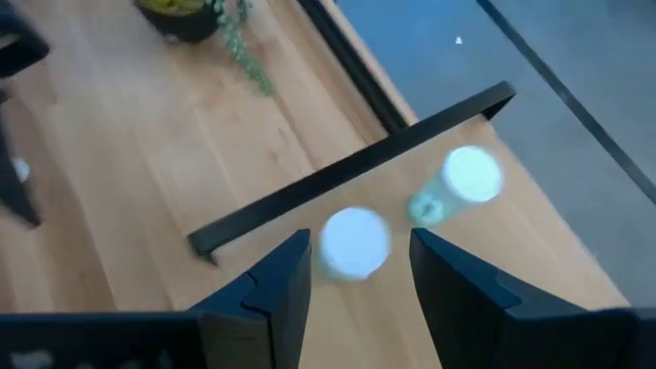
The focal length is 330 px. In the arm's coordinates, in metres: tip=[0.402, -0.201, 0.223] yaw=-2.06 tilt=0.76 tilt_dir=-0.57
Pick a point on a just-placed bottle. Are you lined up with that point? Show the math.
Just-placed bottle: pixel (355, 243)
Going straight down, the gripper lands at: (357, 253)
Gap right in the picture ≈ -0.001 m
Gap up in the picture ≈ 0.004 m
Picture right, in the arm's axes = (cos(yaw), sin(yaw)) = (cos(-2.06), sin(-2.06)) = (-0.470, -0.883)
Picture up, in the arm's axes = (-sin(yaw), cos(yaw)) = (0.883, -0.470)
Move = gap right × picture right + gap up × picture up = -0.001 × (-0.470, -0.883) + 0.004 × (0.883, -0.470) = (0.004, -0.001) m
Target = tip + move = (0.402, -0.201) + (0.004, -0.001) = (0.406, -0.202) m
Distance to move = √(0.004² + (-0.001)²) = 0.004 m
Lined up (within 0.02 m)? 0.004 < 0.02, so yes
